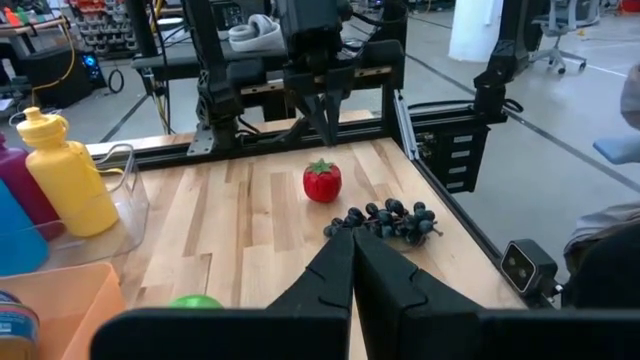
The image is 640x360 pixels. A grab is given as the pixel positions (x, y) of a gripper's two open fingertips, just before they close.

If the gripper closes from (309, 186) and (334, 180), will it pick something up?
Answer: No

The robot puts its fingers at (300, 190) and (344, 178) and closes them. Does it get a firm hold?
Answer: Yes

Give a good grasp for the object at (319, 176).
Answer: [[297, 185], [347, 181]]

